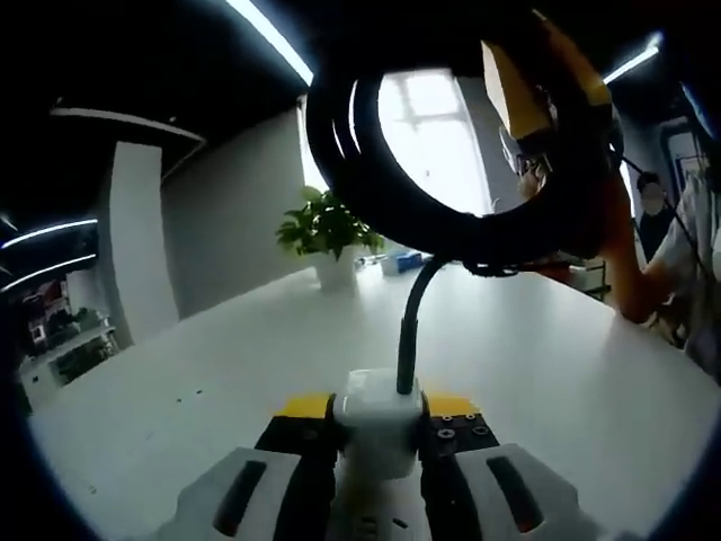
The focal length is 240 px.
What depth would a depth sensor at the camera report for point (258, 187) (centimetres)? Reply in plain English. The depth is 222.6 cm.
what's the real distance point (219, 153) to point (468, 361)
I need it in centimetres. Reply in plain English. Roughly 326.8 cm in a straight line.
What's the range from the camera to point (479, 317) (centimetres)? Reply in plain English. Around 34.6 cm.
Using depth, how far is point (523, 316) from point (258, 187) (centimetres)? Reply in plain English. 264.2 cm or so.
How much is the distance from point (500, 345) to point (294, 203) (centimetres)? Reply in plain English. It's about 234.5 cm.
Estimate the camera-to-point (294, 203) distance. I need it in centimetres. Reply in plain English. Depth: 221.5 cm.
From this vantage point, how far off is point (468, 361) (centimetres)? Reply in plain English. The depth is 23.8 cm.
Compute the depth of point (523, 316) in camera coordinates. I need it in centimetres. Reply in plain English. Roughly 30.8 cm.
